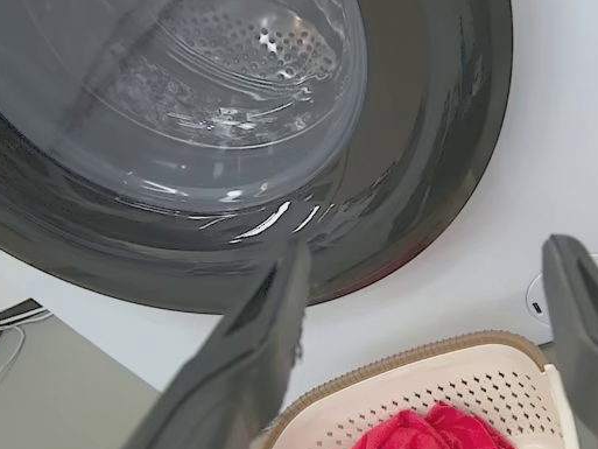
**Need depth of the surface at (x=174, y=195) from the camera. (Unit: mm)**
564 millimetres

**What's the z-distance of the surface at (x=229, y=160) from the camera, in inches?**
21.1 inches

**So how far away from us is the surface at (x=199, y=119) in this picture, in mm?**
533 millimetres

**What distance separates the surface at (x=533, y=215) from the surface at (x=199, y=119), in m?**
0.308 metres

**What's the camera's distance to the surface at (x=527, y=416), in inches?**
20.3 inches

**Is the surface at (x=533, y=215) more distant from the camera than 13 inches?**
yes

